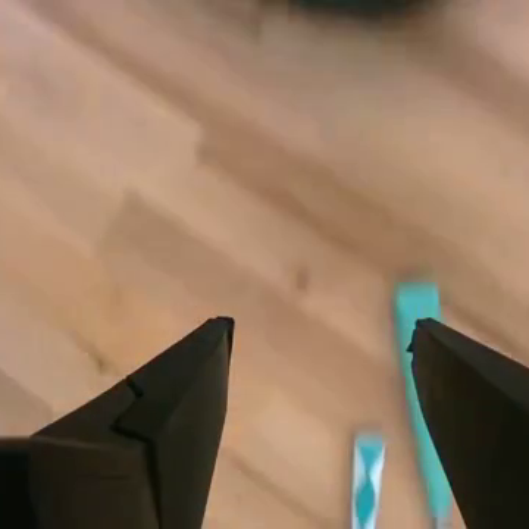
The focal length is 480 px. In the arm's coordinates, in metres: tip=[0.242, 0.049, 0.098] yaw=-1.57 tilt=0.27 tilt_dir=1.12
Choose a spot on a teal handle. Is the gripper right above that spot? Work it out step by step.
Teal handle: pixel (416, 294)
Going straight down, the gripper lands at: (371, 249)
Offset right in the picture ≈ 0.020 m
Offset up in the picture ≈ -0.019 m
Picture right, in the arm's axes = (cos(yaw), sin(yaw)) = (cos(-1.57), sin(-1.57)) = (0.001, -1.000)
Picture up, in the arm's axes = (-sin(yaw), cos(yaw)) = (1.000, 0.001)
Move = offset right × picture right + offset up × picture up = 0.020 × (0.001, -1.000) + (-0.019) × (1.000, 0.001) = (-0.019, -0.020) m
Goal = tip + move = (0.242, 0.049) + (-0.019, -0.020) = (0.223, 0.029) m
Length of the move = √((-0.019)² + (-0.020)²) = 0.028 m
Lined up (within 0.02 m)? 0.028 ≥ 0.02, so no
